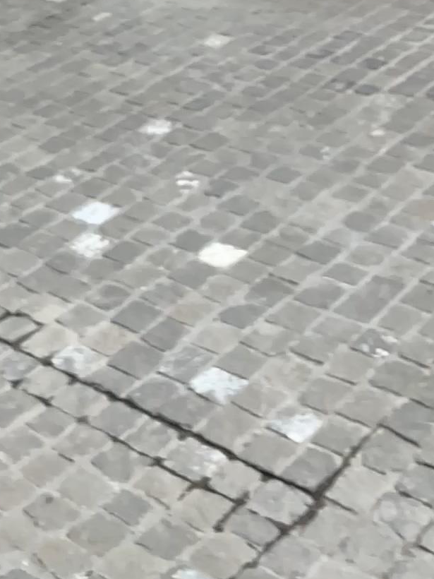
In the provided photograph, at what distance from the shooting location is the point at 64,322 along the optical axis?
9.03 feet

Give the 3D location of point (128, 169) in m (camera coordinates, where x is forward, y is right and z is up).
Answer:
(3.41, -0.27, 0.36)

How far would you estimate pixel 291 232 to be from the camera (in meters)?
3.04

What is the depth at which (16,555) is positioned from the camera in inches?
82.4

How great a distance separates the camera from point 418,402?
2426 millimetres

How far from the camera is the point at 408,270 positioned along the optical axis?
9.37ft

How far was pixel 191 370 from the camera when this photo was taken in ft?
8.42

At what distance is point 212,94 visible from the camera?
12.6ft

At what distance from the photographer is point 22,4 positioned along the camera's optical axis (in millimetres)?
4774

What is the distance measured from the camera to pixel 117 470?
2.29 m
